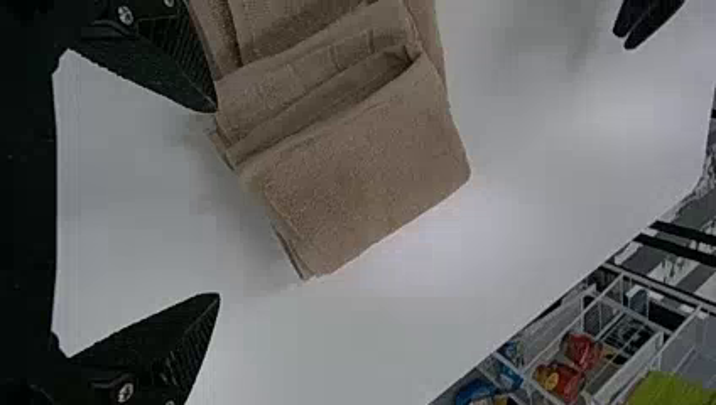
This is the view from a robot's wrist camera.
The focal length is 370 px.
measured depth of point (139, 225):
24.8 cm.
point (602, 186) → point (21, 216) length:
60.3 cm.
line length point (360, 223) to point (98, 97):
19.0 cm.
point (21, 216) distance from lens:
9.0 cm.
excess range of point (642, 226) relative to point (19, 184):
52.2 cm.
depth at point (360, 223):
28.8 cm.
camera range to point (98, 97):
21.9 cm.
